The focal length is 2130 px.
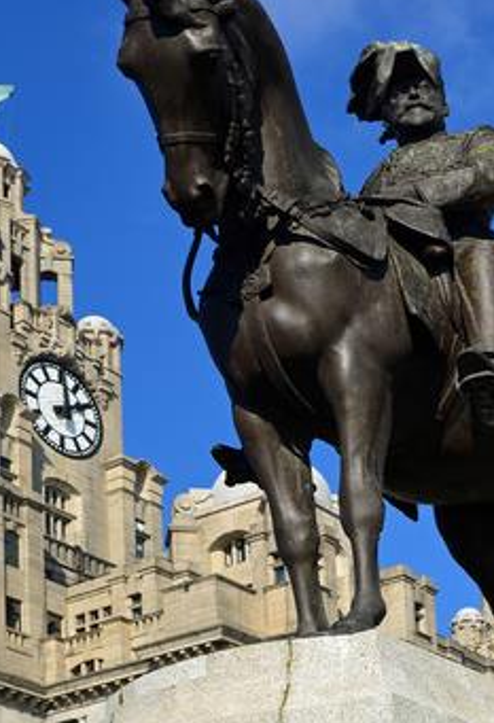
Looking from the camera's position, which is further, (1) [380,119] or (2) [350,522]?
(1) [380,119]

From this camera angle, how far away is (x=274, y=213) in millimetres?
10939

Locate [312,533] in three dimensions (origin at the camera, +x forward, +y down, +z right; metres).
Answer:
(11.06, 0.89, 0.34)

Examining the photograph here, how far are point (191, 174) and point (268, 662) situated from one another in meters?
2.41

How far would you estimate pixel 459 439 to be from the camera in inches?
451

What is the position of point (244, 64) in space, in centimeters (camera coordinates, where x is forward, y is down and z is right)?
(1078, -149, -1)

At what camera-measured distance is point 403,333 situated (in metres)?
10.9

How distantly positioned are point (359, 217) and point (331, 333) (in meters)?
0.71

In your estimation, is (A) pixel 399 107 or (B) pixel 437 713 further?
(A) pixel 399 107

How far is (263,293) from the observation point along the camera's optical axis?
35.8 ft

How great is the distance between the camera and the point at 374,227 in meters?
11.0

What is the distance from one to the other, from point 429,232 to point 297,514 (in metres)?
1.65

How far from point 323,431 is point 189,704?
1743 millimetres

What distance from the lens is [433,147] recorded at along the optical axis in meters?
12.1

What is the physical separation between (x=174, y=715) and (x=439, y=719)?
4.24ft

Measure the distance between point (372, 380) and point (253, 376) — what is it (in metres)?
0.69

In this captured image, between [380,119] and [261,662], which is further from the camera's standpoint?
[380,119]

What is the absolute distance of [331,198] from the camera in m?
11.1

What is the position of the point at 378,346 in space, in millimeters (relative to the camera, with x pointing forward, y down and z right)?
(10745, -75, 662)

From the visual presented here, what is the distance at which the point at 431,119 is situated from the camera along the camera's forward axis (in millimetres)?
12446

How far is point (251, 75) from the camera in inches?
427
